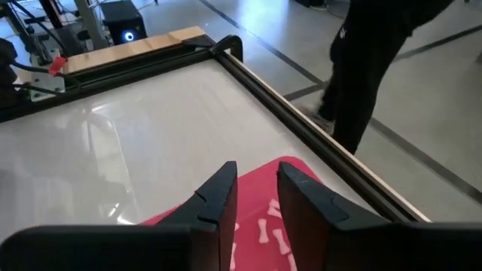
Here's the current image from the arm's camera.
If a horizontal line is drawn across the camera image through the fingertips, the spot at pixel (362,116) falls above it.
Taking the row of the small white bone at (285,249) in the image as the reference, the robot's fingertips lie above it.
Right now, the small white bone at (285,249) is 16.2 centimeters from the gripper tips.
